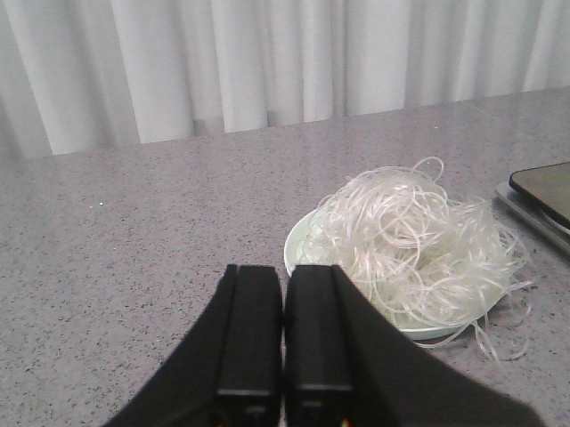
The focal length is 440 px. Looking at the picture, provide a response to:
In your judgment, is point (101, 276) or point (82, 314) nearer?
point (82, 314)

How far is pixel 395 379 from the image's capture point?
68 millimetres

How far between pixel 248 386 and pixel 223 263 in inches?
13.39

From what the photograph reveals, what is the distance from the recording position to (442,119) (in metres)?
0.681

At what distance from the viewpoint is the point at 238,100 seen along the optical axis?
0.681 m

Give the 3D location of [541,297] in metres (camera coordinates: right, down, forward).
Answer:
(0.199, 0.081, 0.343)

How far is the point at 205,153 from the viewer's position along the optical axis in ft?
2.072

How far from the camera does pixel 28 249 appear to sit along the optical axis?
0.451m

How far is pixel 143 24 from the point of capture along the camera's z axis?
0.604m

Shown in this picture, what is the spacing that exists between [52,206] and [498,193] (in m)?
0.503

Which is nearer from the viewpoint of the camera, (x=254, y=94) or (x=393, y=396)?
(x=393, y=396)

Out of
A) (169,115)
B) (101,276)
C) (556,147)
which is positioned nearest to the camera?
(101,276)

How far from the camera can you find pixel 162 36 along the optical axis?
0.622 metres

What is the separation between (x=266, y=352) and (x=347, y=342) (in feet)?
0.051

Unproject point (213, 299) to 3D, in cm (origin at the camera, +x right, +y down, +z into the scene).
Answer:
(-1.6, 2.3, 9.7)

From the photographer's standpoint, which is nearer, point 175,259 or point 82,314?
point 82,314

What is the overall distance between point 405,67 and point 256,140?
0.876ft

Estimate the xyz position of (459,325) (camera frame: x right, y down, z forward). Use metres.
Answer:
(0.118, 0.089, 0.299)

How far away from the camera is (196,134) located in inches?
28.49

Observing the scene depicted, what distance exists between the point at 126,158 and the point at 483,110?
1.819ft

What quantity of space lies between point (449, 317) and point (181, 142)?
493mm

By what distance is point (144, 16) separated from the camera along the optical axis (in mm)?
601

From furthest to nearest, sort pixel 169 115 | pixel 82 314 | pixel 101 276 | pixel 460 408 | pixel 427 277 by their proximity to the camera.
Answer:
pixel 169 115 > pixel 101 276 > pixel 82 314 > pixel 427 277 > pixel 460 408
